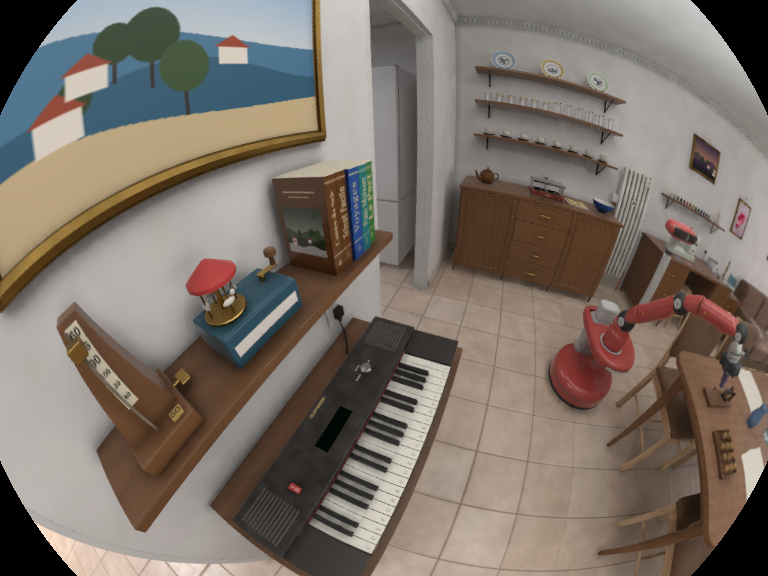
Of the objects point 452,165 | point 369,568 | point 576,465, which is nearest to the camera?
point 369,568

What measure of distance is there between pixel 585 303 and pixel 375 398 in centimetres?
241.1

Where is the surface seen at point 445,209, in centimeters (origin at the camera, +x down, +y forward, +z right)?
(-74.2, 227.4, 58.1)

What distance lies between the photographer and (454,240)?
2759 mm

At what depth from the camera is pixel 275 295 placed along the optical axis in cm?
35.9

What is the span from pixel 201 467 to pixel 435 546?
1.023m

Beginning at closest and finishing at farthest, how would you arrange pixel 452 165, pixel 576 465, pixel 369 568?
pixel 369 568
pixel 576 465
pixel 452 165

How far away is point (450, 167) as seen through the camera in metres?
2.135

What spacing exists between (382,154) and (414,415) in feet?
6.290

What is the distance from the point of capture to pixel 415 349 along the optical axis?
28.22 inches

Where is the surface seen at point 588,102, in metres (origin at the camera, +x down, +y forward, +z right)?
(-1.677, 1.310, 1.849)

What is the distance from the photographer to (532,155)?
1883mm

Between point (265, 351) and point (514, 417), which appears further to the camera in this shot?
point (514, 417)

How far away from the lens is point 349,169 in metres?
0.435

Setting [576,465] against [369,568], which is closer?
[369,568]

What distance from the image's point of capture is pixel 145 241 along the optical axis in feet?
0.801

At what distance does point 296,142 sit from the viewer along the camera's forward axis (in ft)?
1.444

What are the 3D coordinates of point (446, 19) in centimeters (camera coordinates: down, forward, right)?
(-213.5, 115.5, 49.7)

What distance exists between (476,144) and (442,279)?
4.502ft

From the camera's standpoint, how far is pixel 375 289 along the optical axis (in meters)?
1.102

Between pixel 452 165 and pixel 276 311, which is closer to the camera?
pixel 276 311

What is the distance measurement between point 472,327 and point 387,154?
4.958ft

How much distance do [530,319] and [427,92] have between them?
1846mm
